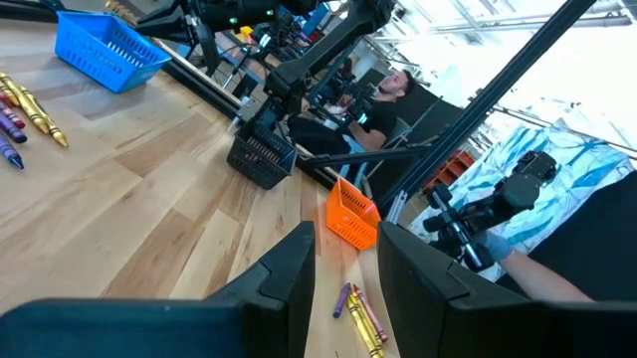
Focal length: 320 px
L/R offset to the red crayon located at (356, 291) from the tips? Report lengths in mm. 42 millimetres right.
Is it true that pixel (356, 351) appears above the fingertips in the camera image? No.
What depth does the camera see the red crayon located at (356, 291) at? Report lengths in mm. 482 millimetres.
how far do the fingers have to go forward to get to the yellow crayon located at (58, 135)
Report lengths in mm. 222 millimetres.
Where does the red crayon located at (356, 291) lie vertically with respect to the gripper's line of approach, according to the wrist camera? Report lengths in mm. 264 millimetres down.
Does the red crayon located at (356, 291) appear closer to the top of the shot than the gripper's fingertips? No.
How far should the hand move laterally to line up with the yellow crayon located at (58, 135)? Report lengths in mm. 278 millimetres left.
